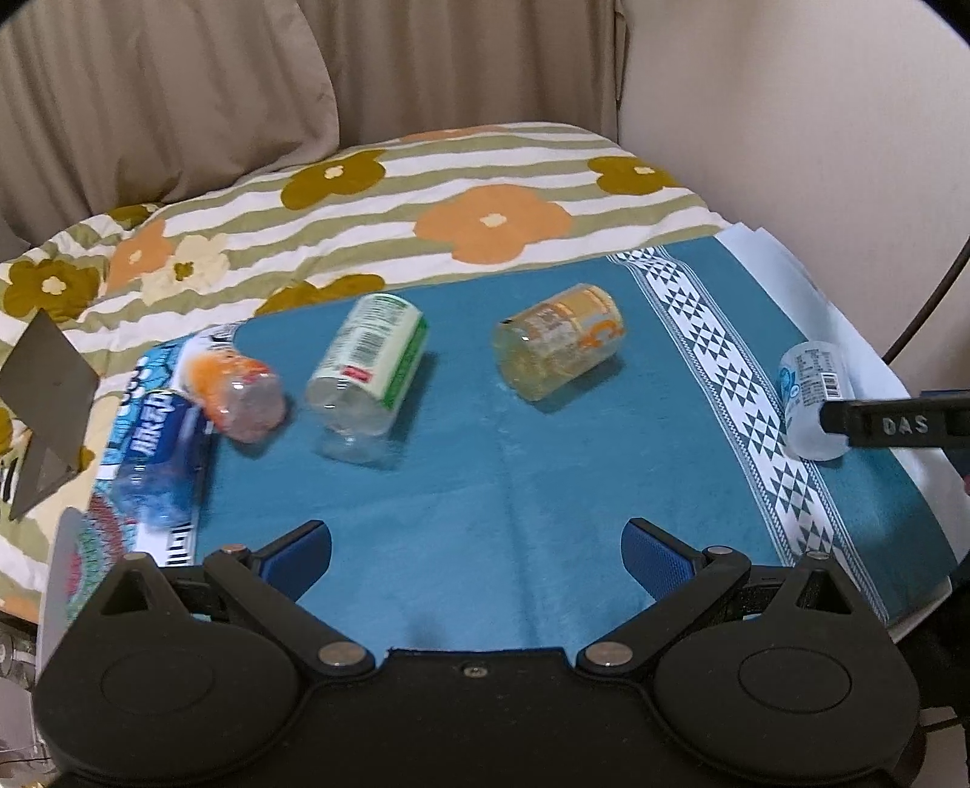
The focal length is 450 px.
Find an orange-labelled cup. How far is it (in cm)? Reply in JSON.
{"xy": [561, 340], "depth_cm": 28.1}
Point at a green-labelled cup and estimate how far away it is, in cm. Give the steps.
Position in the image: (370, 370)
Edges: (324, 355), (408, 388)
Apparent span = sqrt((408 - 324)^2 + (388 - 355)^2) = 90 px
Physical span: about 5.9 cm
Depth = focal length * physical span / apparent span = 450 * 5.9 / 90 = 29.5 cm
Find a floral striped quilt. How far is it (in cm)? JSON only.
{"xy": [425, 200], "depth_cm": 84.9}
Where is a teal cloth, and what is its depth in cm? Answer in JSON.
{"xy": [485, 485], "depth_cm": 28.3}
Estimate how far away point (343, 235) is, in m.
0.80
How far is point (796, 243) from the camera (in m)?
0.72
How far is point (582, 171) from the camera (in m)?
0.91
